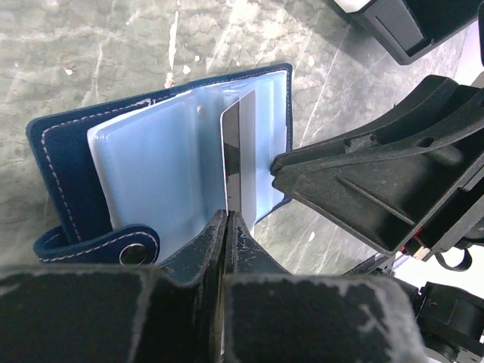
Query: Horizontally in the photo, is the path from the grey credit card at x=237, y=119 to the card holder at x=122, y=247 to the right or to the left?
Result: left
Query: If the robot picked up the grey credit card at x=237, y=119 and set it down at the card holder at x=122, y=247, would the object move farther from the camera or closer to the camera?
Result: closer
